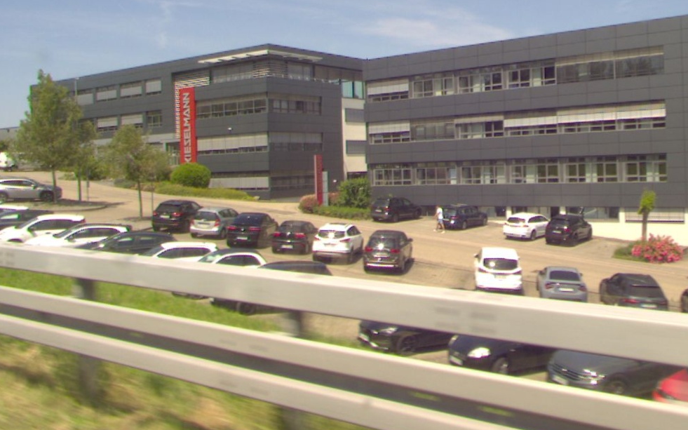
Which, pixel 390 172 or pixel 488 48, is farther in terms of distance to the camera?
pixel 390 172

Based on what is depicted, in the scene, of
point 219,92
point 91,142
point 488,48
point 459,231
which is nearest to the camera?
point 459,231

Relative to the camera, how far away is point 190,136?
236 feet

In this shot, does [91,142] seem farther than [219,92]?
No

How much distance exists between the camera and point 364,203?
5213 cm

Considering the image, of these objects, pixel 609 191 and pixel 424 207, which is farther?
pixel 424 207

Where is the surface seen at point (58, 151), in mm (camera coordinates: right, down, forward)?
(-18752, -4239, 50130)

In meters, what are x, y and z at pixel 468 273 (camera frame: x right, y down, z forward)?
(5.69, 2.61, 31.48)

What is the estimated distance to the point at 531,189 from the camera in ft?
153

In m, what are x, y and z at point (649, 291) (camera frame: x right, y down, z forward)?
(10.64, 2.64, 22.95)

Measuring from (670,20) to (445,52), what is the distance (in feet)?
56.0

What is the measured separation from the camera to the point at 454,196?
5083 cm

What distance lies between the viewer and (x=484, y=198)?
49.1m

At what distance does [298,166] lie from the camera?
67.1 metres

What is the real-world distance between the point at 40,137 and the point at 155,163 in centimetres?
994

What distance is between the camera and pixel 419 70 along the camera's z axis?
52347 millimetres

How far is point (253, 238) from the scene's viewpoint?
119ft

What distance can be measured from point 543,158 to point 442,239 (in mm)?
10016

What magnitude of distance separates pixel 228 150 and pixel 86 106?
18.5 meters

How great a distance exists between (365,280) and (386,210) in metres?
18.8

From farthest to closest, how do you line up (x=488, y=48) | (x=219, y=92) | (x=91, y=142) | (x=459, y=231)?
(x=219, y=92) > (x=91, y=142) > (x=488, y=48) > (x=459, y=231)

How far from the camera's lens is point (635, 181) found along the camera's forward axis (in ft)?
157

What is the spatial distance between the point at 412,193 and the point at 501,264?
1073 inches
